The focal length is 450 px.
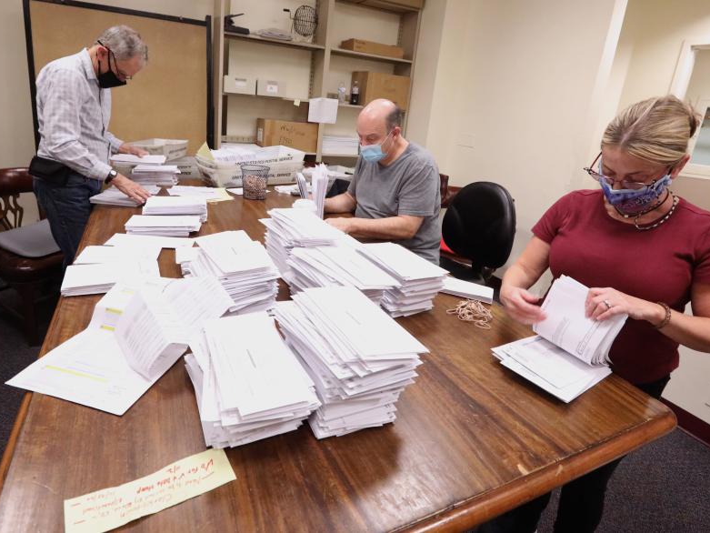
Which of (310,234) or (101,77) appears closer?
(310,234)

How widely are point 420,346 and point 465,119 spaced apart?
3.79m

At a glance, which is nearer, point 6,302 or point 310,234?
point 310,234

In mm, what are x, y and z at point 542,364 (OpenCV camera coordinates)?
(442, 230, 1057)

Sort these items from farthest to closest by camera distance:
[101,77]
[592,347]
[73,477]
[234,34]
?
[234,34] > [101,77] > [592,347] > [73,477]

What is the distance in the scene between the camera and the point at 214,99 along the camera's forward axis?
3718mm

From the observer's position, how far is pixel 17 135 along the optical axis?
357 cm

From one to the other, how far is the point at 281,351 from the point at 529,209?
325cm

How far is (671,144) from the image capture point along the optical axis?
1.04 metres

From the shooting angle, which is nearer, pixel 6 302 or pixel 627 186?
pixel 627 186

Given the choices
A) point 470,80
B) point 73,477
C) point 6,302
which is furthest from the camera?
point 470,80

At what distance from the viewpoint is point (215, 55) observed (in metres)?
3.65

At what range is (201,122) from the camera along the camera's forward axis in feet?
12.3

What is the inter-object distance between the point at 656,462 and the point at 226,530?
222 centimetres

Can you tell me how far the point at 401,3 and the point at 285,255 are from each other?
11.2ft

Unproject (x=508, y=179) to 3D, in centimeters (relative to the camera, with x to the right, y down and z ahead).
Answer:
(130, -74, 379)

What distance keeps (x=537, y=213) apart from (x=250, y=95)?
2.64 metres

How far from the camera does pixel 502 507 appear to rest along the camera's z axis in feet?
2.35

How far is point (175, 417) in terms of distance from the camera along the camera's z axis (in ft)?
2.63

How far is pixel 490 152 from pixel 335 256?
3.11 meters

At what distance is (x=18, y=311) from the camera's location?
2.79m

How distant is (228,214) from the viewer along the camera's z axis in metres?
2.08

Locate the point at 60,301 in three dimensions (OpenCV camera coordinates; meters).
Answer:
(-0.79, 0.09, 1.19)
